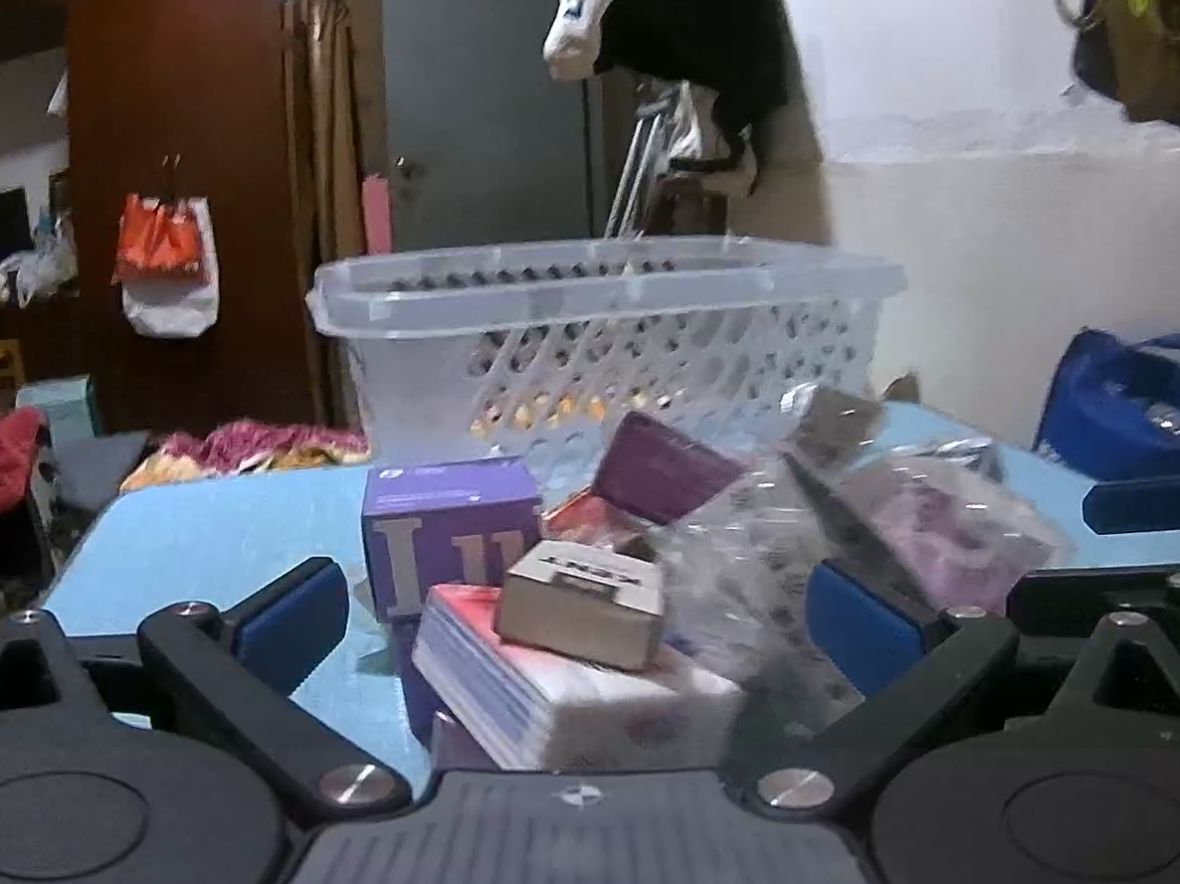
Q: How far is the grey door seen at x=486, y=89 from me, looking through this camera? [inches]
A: 103.0
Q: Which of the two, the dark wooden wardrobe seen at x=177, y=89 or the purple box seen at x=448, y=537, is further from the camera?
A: dark wooden wardrobe
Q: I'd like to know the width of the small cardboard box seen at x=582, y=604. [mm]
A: 38
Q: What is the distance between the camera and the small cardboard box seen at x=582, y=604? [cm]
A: 16.4
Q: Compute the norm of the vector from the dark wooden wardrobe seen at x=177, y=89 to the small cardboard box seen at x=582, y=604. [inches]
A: 98.4
